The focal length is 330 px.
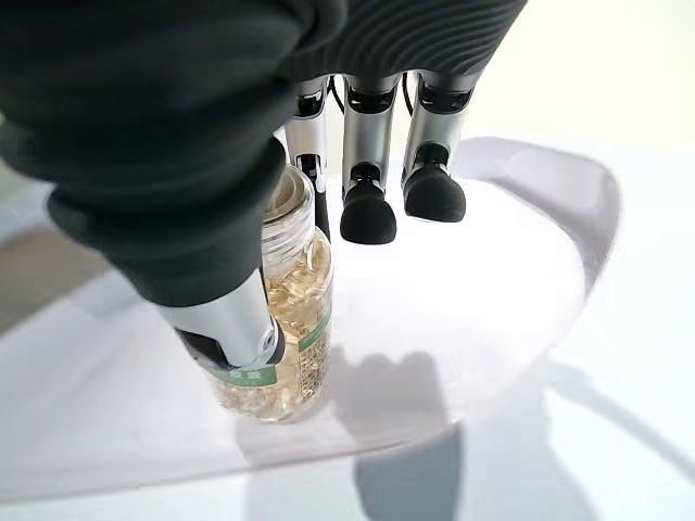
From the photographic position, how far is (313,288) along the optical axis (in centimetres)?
10.9

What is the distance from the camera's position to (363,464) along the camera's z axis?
4.12 inches

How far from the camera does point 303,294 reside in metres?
0.108

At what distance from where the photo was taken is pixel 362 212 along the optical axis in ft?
0.402

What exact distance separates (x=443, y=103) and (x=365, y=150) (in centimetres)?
3.3

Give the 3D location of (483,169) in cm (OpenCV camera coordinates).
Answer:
(15.1, -10.3, 35.5)

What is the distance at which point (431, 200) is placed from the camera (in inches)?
4.50

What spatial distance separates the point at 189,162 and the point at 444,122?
0.300 feet

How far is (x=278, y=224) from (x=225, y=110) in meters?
0.052

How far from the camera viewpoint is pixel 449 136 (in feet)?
0.371

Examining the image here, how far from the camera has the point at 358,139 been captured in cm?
12.3

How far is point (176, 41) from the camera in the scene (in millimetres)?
34

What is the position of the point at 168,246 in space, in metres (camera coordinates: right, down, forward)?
(-0.025, -0.003, 0.049)

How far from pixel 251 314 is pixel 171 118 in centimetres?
4.7

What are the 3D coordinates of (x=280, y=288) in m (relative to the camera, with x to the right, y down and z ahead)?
(-0.020, 0.007, 0.106)

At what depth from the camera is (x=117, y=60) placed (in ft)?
0.109

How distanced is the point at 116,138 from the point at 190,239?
0.016 meters
